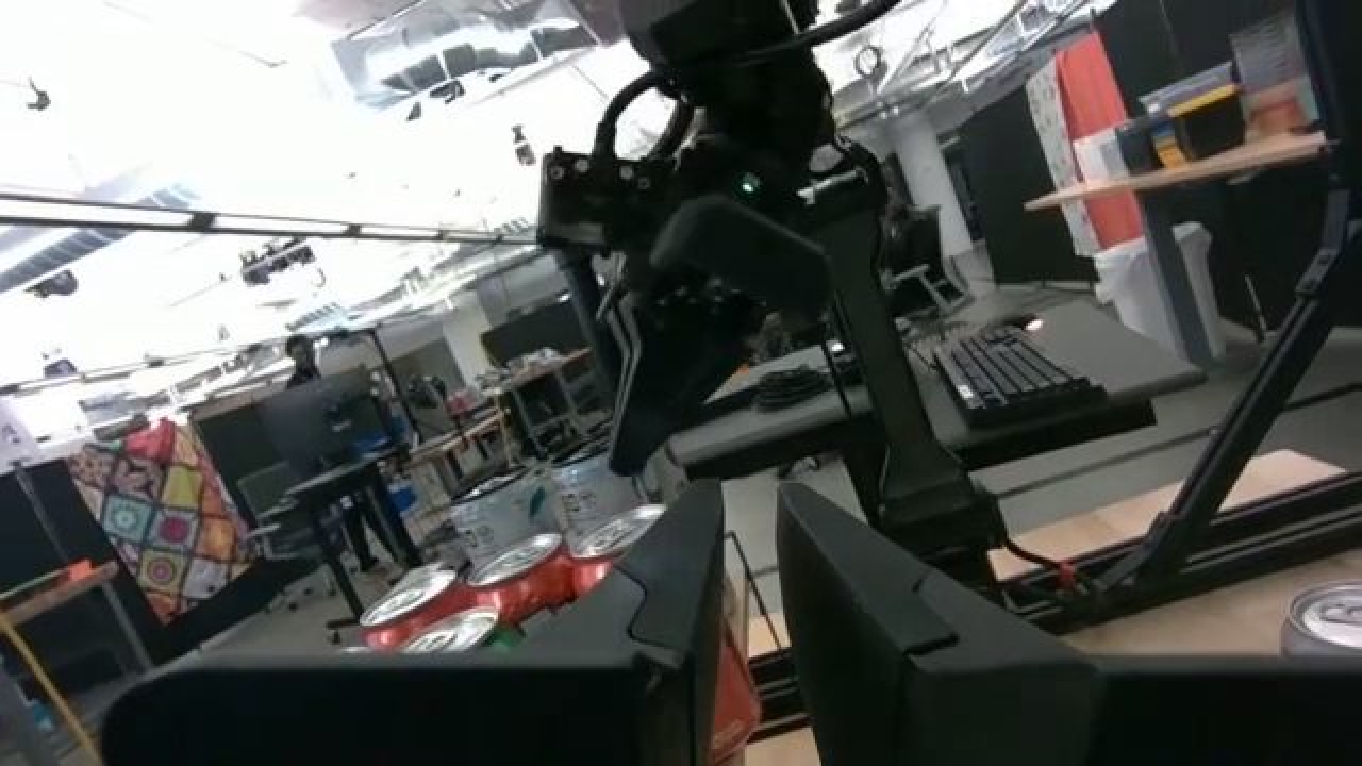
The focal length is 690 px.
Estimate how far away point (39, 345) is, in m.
4.062
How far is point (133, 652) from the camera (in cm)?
338.9
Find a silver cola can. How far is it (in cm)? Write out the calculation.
Position in the image: (499, 511)
Endpoints: (458, 536), (547, 487)
Apparent span = √((547 − 458)² + (536 − 487)²) = 102 px
True span ≈ 5.9 cm
Depth = focal length × true span ÷ apparent span = 690 × 5.9 ÷ 102 = 39.9 cm
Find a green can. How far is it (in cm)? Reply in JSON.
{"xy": [471, 630], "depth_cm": 29.0}
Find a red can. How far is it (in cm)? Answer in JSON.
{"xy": [522, 581], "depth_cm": 34.7}
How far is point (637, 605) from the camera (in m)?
0.065
